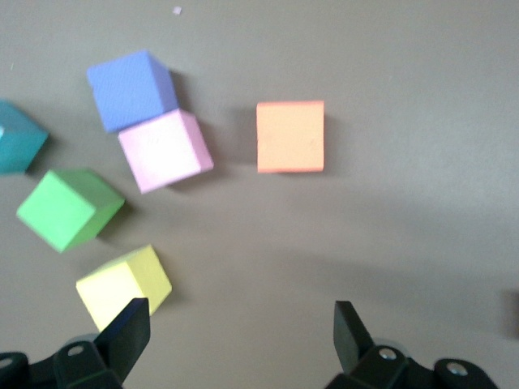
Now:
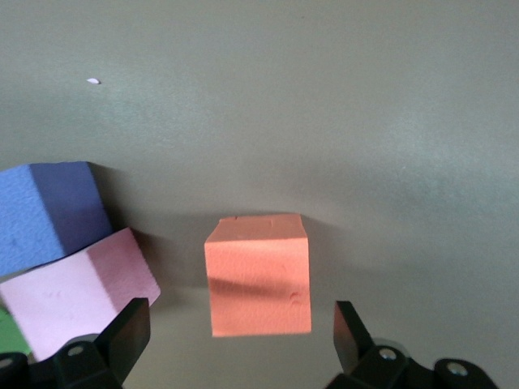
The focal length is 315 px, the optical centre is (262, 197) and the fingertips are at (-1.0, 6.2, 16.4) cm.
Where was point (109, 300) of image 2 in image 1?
[192, 145]
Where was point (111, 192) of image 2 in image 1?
[183, 91]
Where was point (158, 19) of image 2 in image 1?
out of view
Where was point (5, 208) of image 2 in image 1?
[128, 79]
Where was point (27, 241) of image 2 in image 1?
[141, 102]
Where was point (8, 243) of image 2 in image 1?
[128, 103]
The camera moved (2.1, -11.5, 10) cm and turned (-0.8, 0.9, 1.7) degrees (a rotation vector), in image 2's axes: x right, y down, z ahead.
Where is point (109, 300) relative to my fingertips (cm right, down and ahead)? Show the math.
In image 1: (192, 145)
Lens distortion: small
Corrected for the turn = (192, 145) rotated by (0.8, -0.9, -1.7) degrees = (185, 142)
Disparity in y = 142 - 300 = -158 px
Pixels from centre = 142 - 197 = -55 px
Depth = (focal length * move down - pixels from centre * move ahead) / disparity = (315 * (-11.5) - (-55) * 10) / (-158) = (-3622.5 - (-550)) / (-158) = -3072.5 / (-158) = 19.4 cm
Right of the camera = (x - centre x) * depth / focal length = (109 - 262) * 19.4 / 315 = -9.4 cm
Down from the camera = (y - centre y) * depth / focal length = (300 - 197) * 19.4 / 315 = 6.3 cm
Offset = (right, down, depth) - fingertips = (-9.4, 6.3, 19.4) - (-1.0, 6.2, 16.4) = (-8.4, 0.1, 3.0) cm
Between the fingers? no
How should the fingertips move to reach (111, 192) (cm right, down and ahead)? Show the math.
In image 1: (183, 91)
Lens distortion: small
Corrected for the turn = (183, 91) rotated by (0.8, -0.9, -1.7) degrees = (174, 88)
Disparity in y = 88 - 192 = -104 px
Pixels from centre = 88 - 197 = -109 px
Depth = (focal length * move down - pixels from centre * move ahead) / disparity = (315 * (-11.5) - (-109) * 10) / (-104) = (-3622.5 - (-1090)) / (-104) = -2532.5 / (-104) = 24.4 cm
Right of the camera = (x - centre x) * depth / focal length = (111 - 262) * 24.4 / 315 = -11.7 cm
Down from the camera = (y - centre y) * depth / focal length = (192 - 197) * 24.4 / 315 = -0.4 cm
Offset = (right, down, depth) - fingertips = (-11.7, -0.4, 24.4) - (-1.0, 6.2, 16.4) = (-10.7, -6.6, 8.0) cm
Between the fingers? no
